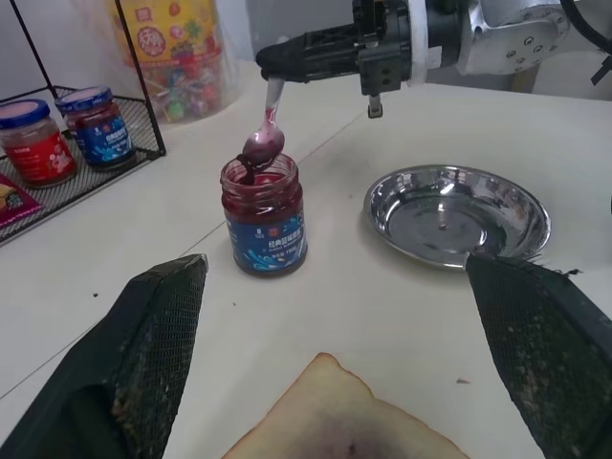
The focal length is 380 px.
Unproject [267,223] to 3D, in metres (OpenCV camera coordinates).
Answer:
(-0.023, -0.007, 0.251)

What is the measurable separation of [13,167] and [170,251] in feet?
0.889

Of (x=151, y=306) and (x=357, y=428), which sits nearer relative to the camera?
(x=151, y=306)

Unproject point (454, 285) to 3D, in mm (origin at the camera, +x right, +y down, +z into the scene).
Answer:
(106, 36, 265)

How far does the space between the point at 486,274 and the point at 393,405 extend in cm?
12.7

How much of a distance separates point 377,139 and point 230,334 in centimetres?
31.6

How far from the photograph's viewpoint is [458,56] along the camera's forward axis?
253mm

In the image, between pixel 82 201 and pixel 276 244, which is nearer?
pixel 276 244

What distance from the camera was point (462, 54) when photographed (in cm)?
24.8

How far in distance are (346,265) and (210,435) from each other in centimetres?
14.8

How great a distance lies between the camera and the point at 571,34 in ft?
0.753

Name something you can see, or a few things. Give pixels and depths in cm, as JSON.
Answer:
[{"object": "spoon", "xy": [269, 127], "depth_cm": 25.5}]

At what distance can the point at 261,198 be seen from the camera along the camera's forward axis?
24.0 centimetres

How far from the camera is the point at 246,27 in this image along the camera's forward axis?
2.721 feet

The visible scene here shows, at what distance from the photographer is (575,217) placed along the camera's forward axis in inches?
12.43

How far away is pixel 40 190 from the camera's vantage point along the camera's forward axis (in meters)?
0.406

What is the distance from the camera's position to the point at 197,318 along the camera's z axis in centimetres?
9.4

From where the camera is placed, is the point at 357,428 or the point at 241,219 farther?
the point at 241,219
